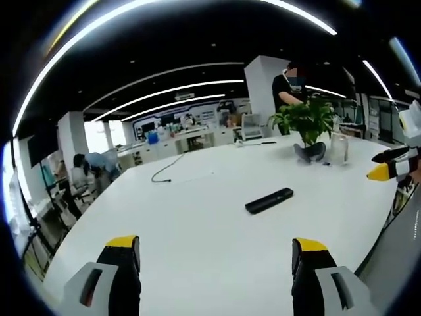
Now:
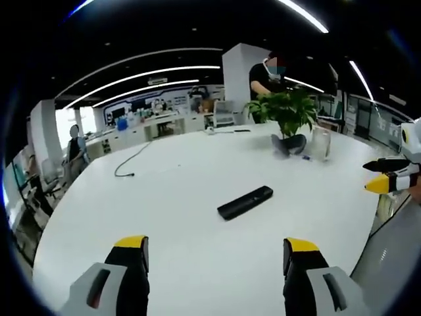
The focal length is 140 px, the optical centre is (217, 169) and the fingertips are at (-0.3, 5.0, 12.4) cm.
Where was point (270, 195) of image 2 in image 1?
[291, 194]
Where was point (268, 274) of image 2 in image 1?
[283, 269]
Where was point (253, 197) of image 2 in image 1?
[276, 197]
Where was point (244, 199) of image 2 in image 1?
[268, 197]
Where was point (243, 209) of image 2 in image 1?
[268, 205]
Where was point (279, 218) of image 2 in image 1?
[298, 214]
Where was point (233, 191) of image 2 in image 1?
[259, 193]
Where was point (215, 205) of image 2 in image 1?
[243, 203]
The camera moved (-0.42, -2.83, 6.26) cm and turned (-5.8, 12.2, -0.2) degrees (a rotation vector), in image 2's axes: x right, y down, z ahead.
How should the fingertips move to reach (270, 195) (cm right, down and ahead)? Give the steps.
In image 1: (291, 194)
Lens distortion: too large to triangulate
Depth ≈ 33.2 cm
Right of the camera ≈ 13.5 cm
Down from the camera ≈ 6.6 cm
From the fingertips = (right, down, depth) − fingertips = (13.5, 6.6, 33.2) − (-0.3, 5.0, 12.4) = (13.8, 1.6, 20.8) cm
If I closed now, would that point be between the fingertips? no
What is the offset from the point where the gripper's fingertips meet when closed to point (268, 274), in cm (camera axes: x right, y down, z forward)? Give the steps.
In image 1: (283, 269)
Lens distortion: too large to triangulate
Depth ≈ 16.4 cm
Right of the camera ≈ 8.0 cm
Down from the camera ≈ 16.7 cm
From the fingertips = (right, down, depth) − fingertips = (8.0, 16.7, 16.4) − (-0.3, 5.0, 12.4) = (8.3, 11.7, 4.0) cm
If I closed now, would that point be between the fingertips? no
